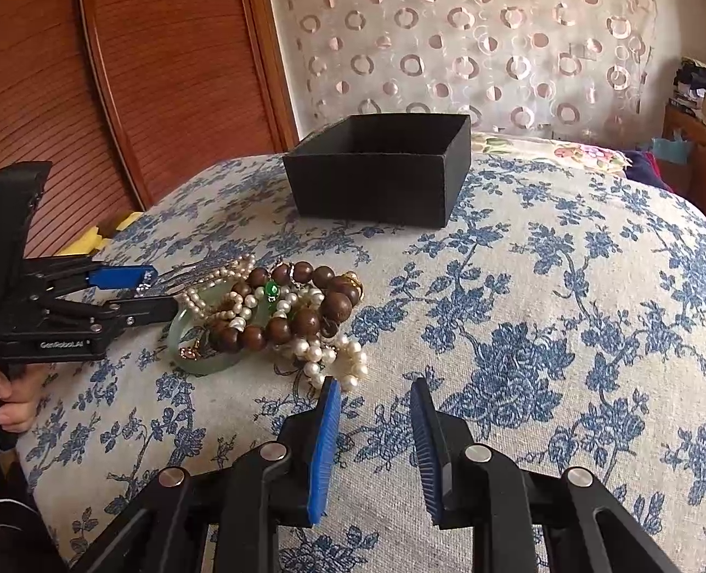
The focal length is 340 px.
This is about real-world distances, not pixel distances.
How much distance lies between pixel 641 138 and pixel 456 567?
2.314 meters

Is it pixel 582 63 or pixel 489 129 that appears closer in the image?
pixel 582 63

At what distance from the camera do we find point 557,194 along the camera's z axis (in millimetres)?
253

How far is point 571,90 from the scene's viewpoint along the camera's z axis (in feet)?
4.600

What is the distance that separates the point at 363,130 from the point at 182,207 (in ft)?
0.792

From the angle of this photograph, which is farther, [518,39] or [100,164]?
[518,39]

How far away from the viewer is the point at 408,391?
0.145 meters

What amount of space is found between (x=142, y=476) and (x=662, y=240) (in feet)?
1.271

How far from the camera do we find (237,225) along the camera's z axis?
0.305 metres

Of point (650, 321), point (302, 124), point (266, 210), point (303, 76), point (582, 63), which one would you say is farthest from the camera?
point (302, 124)

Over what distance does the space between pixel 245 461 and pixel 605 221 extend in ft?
0.947

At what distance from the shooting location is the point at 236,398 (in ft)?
0.518

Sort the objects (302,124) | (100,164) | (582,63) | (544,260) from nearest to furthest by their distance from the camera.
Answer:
(544,260)
(100,164)
(582,63)
(302,124)

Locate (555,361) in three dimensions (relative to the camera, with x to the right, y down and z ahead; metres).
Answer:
(0.097, 0.035, 0.139)

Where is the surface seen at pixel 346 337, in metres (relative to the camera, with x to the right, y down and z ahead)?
(-0.003, 0.025, 0.167)

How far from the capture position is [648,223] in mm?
204

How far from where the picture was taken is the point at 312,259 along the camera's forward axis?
9.30 inches

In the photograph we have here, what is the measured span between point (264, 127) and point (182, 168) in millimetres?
461

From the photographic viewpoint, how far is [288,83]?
2077 millimetres

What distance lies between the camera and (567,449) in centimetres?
10.6

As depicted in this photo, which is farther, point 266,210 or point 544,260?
point 266,210

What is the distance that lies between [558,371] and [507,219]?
13.7 cm

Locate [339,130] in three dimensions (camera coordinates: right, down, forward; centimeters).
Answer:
(-1.5, -15.5, 31.2)
